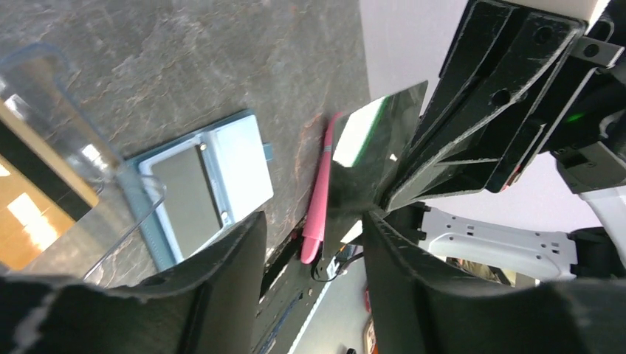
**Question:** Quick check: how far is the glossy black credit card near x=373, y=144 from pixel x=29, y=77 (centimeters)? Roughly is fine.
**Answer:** Looks like 20cm.

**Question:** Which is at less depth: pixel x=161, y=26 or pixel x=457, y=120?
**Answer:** pixel x=457, y=120

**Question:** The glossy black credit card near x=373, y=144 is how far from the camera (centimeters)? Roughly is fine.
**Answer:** 15cm or so.

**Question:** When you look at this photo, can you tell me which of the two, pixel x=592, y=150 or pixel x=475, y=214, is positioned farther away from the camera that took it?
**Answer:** Pixel x=475, y=214 is further.

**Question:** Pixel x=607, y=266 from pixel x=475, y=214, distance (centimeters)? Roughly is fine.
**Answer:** Just about 36cm.

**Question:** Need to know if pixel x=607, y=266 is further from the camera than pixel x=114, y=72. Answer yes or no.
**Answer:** yes

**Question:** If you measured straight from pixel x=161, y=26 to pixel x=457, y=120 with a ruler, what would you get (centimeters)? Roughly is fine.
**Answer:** It's about 23cm.

